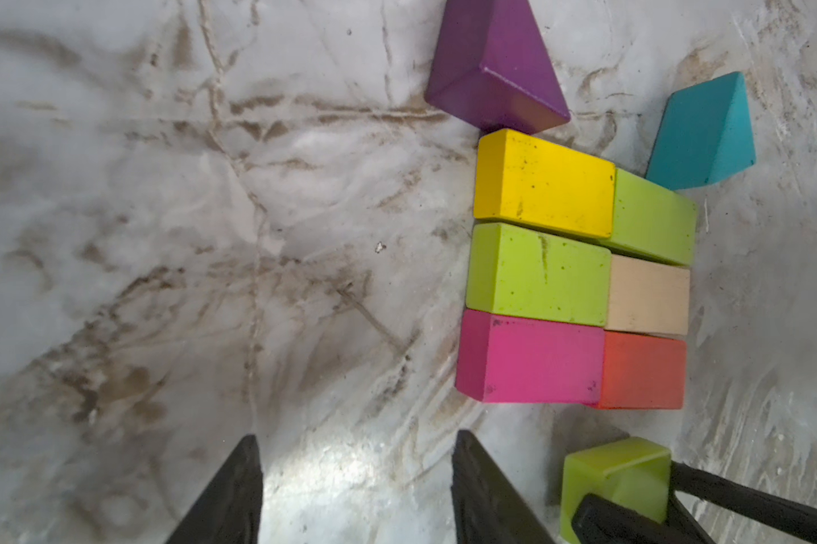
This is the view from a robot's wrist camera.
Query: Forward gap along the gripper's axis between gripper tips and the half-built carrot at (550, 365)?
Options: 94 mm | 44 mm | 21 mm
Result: 44 mm
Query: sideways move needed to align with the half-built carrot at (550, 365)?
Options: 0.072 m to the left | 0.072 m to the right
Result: 0.072 m to the right
